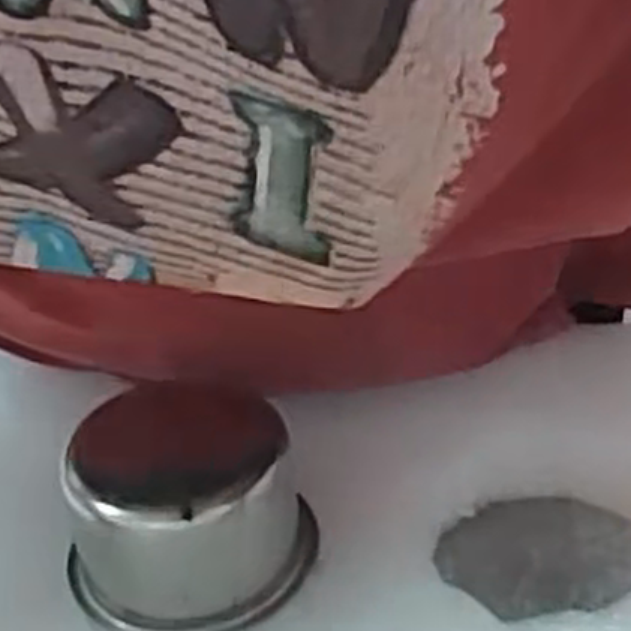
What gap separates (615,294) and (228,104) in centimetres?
27.5

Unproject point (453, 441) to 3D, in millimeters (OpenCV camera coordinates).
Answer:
(50, 46, 428)

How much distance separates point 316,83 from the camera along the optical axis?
22.2cm

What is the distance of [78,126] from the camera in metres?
0.26

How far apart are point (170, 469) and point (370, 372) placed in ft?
0.30

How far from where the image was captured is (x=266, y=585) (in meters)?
0.36

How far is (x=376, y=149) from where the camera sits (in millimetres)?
233

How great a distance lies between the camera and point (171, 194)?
26.8cm

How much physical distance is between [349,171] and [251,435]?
138 mm

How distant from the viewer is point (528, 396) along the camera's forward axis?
47.4cm

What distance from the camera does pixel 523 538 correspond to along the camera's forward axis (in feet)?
1.49

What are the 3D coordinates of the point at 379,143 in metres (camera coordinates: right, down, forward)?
(0.013, -0.034, 0.232)

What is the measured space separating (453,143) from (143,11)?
0.07m

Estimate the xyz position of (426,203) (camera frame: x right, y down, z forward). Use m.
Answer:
(0.023, -0.023, 0.243)

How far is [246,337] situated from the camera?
0.39 m

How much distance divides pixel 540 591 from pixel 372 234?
232mm

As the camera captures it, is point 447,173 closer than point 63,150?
Yes

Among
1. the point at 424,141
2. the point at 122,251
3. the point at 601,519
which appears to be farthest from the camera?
the point at 601,519

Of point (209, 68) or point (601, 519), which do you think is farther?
point (601, 519)

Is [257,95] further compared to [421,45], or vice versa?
[257,95]

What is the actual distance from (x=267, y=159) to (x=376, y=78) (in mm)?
43

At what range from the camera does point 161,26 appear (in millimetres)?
231

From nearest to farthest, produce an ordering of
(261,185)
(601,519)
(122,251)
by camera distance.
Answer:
(261,185) < (122,251) < (601,519)
